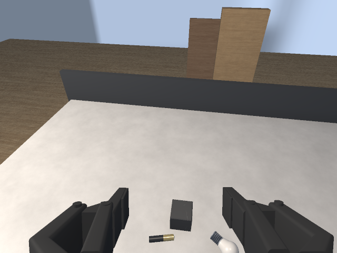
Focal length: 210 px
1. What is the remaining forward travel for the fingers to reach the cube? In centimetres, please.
22.1 cm from the fingertips.
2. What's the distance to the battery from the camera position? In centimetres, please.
It's roughly 37.0 cm from the lens.
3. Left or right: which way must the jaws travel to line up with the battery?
Left!
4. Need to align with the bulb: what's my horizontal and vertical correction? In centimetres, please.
Roughly 9.1 cm right and 16.0 cm down.
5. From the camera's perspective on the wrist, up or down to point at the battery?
Down from the camera's view.
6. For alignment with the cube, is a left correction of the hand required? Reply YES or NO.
NO
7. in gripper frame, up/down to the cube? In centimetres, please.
Looks like 12.5 cm down.
